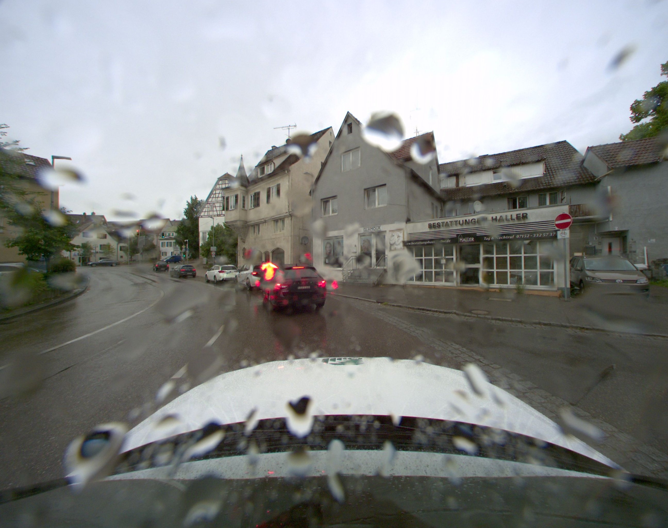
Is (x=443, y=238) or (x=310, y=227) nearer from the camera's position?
(x=443, y=238)

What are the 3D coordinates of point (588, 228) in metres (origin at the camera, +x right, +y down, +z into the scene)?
(17.90, -2.41, 17.92)

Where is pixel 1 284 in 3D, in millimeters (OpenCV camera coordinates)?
(-12159, 780, 9012)

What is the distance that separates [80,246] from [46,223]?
8.33ft

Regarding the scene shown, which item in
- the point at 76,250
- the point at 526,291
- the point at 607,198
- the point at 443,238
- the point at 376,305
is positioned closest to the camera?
the point at 376,305

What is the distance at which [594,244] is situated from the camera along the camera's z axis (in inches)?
701

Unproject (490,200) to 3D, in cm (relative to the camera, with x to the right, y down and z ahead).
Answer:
(1259, -505, 2076)

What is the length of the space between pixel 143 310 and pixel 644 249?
27179mm

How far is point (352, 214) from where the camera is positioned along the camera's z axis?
17070 millimetres

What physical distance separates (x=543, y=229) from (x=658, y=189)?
39.8 feet

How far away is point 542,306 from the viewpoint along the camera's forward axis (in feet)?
26.1

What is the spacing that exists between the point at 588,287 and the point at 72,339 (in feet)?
55.3

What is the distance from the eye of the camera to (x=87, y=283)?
20.1 meters

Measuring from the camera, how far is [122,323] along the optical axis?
269 inches

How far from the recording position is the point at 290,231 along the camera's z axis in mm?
21216

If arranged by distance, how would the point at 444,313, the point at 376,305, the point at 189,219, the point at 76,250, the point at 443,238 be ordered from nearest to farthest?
the point at 444,313
the point at 376,305
the point at 443,238
the point at 76,250
the point at 189,219

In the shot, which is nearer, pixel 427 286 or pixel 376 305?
pixel 376 305

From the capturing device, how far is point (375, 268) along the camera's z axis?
16.2 metres

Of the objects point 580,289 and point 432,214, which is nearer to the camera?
point 580,289

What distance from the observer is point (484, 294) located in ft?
37.6

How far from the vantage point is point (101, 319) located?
758 centimetres

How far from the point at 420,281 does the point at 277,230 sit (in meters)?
14.4

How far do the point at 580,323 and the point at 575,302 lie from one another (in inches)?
150
